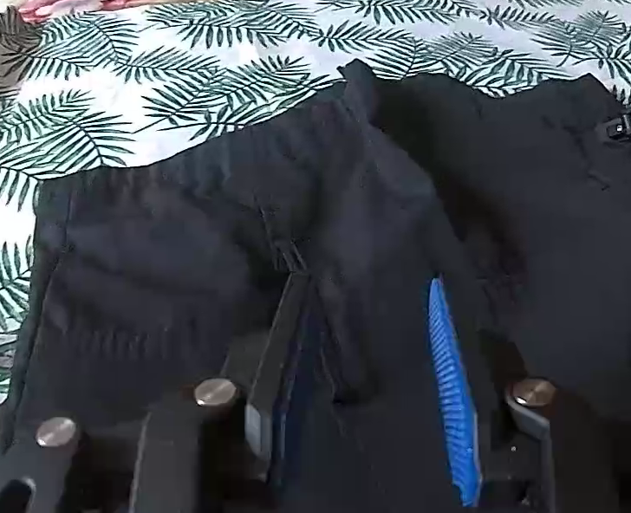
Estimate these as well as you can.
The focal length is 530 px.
Between the surface at x=396, y=17 and the surface at x=282, y=13, the distance is 0.134 meters.
Measured from the camera, the surface at x=408, y=19 is 0.552 meters away.
A straight line from the surface at x=167, y=459 to the surface at x=408, y=19 would be 0.577 meters long.
Of the two, the surface at x=167, y=459 and the surface at x=199, y=240, the one nearest the camera is the surface at x=167, y=459.
The camera is separated from the surface at x=66, y=268 by 0.254 meters.
Relative to the camera, the surface at x=282, y=13 sits at a depth of 0.573 meters.
